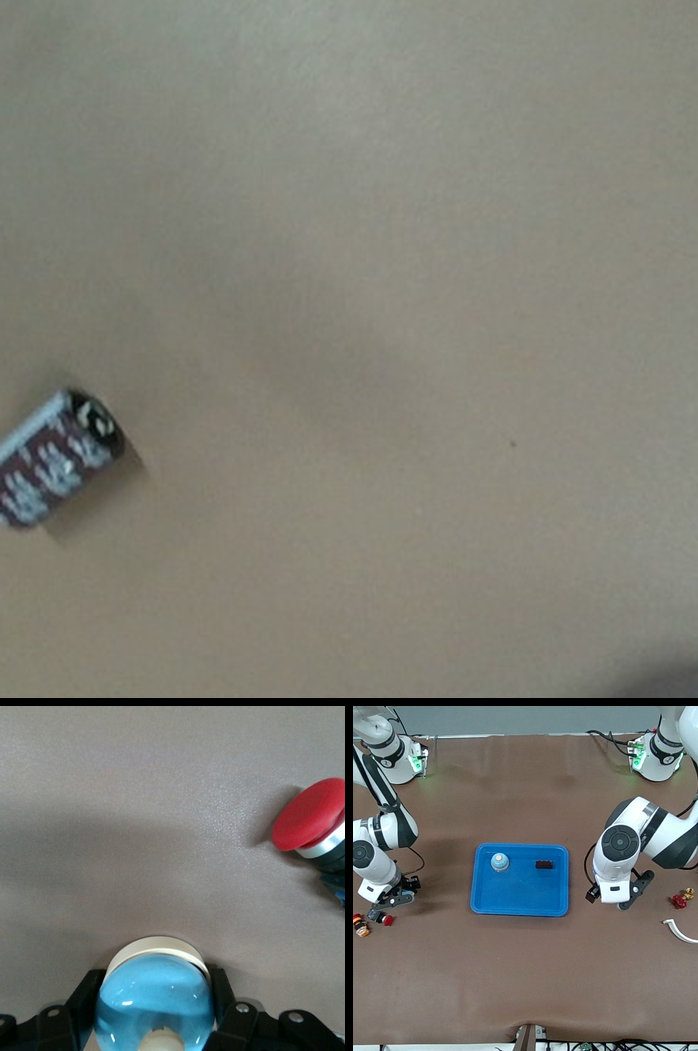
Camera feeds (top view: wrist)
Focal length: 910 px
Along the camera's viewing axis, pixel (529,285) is 30.3 cm out.
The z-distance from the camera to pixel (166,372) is 32.6 cm.
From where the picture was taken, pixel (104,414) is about 32.6 cm away.
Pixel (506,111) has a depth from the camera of 30.4 cm.
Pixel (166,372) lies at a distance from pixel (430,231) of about 10.6 cm.
